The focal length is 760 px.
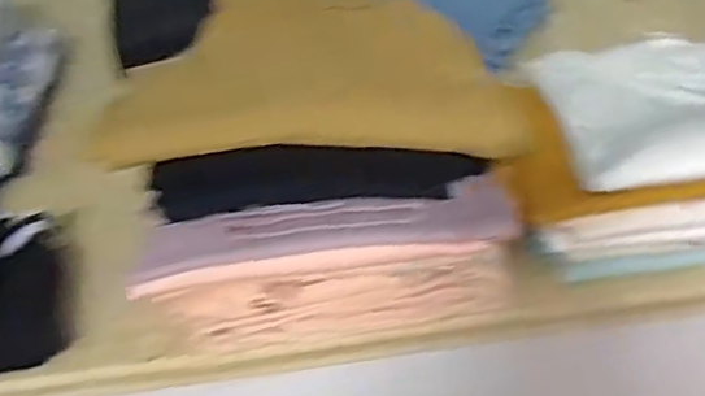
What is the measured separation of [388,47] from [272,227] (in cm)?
15.9

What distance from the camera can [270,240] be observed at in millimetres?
560

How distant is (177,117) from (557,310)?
0.315 metres

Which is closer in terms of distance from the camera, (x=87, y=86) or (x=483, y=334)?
(x=483, y=334)

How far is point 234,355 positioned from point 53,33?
540 mm

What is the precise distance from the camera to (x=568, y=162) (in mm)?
569

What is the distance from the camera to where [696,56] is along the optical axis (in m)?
0.618

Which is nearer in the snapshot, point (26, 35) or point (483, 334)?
point (483, 334)

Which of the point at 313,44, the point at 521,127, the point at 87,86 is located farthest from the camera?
the point at 87,86

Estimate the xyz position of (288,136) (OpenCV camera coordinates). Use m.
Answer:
(-0.041, -0.040, 0.500)

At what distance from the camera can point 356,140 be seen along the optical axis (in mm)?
496

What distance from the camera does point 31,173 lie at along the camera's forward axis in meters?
0.818

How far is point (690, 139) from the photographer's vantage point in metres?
0.532

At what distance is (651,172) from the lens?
54.1 cm

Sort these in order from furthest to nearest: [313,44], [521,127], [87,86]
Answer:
[87,86] > [313,44] > [521,127]

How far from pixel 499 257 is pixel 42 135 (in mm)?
530

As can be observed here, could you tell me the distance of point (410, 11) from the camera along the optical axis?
1.941 feet

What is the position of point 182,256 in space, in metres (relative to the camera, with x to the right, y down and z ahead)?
(-0.120, 0.042, 0.560)

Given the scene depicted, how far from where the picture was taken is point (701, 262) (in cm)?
56.3

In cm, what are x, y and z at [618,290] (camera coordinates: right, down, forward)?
(20.9, 7.3, 57.8)

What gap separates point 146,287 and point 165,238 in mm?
39

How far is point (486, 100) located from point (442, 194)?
74mm
